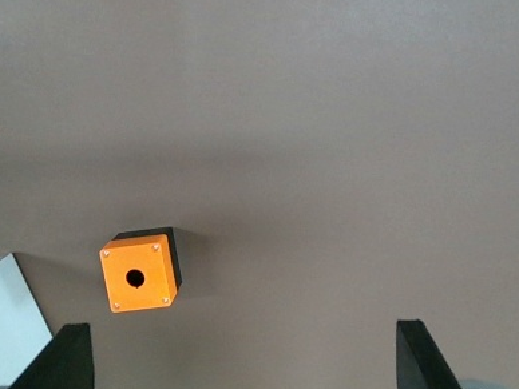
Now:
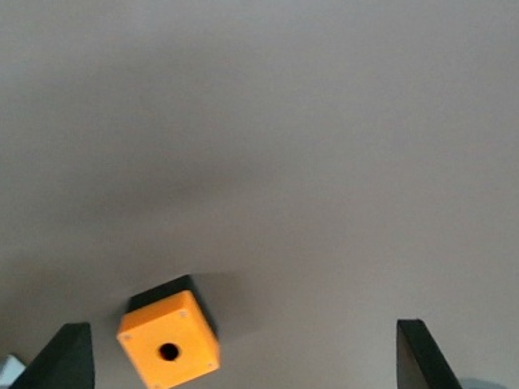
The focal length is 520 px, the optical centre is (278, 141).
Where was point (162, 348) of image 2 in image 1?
[130, 273]
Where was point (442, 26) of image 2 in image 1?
[425, 72]
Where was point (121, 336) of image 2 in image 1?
[101, 252]
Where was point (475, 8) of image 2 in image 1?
[455, 65]
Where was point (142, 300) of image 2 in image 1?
[127, 234]
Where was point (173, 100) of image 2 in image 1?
[197, 78]
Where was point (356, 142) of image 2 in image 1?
[335, 150]
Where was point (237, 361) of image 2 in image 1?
[190, 318]
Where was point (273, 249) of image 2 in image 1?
[245, 224]
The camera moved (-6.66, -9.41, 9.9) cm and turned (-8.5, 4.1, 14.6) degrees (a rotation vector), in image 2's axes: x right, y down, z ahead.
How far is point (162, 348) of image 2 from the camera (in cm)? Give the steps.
Match in image 1: (130, 273)
Lens distortion: small
Without the rotation = (130, 273) rotated by (8.5, -4.1, -14.6) degrees = (123, 233)
Shift in y = 233 - 348 = -115 px
Pixels from centre = 233 - 141 = 92 px
Depth = (focal length · move down - pixels from centre · move ahead) / shift = (520 · (-9.41) - 92 · 9.9) / (-115) = (-4893.2 - 910.8) / (-115) = -5804 / (-115) = 50.5 cm
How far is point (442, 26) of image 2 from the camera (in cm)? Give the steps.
Match in image 1: (425, 72)
Lens distortion: small
Without the rotation = (425, 72) rotated by (8.5, -4.1, -14.6) degrees = (358, -37)
Shift in x = 358 - 442 = -84 px
Pixels from centre = 358 - 278 = 80 px
Depth = (focal length · move right - pixels from centre · move ahead) / shift = (520 · (-6.66) - 80 · 9.9) / (-84) = (-3463.2 - 792) / (-84) = -4255.2 / (-84) = 50.7 cm
